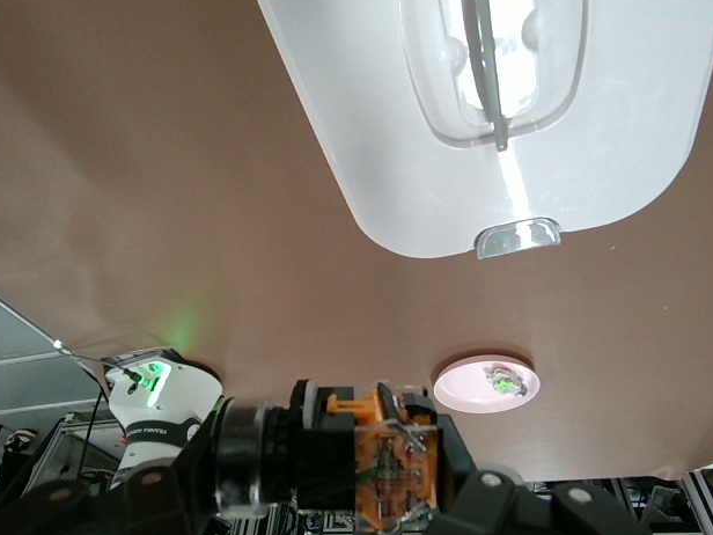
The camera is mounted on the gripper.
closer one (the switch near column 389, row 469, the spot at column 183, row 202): The switch near column 389, row 469.
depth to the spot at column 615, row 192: 0.316 m.
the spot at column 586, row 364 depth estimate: 0.745 m.
